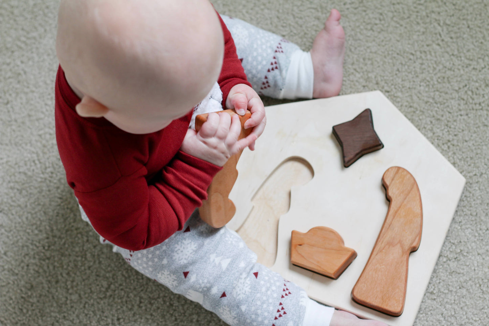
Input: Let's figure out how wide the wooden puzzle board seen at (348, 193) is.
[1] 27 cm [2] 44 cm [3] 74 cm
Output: 1
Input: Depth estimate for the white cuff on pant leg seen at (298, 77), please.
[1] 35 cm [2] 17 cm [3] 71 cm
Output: 3
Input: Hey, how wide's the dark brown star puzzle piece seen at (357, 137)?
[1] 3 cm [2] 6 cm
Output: 2
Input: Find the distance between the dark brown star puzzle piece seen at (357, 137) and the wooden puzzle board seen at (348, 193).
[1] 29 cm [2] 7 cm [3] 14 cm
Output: 2
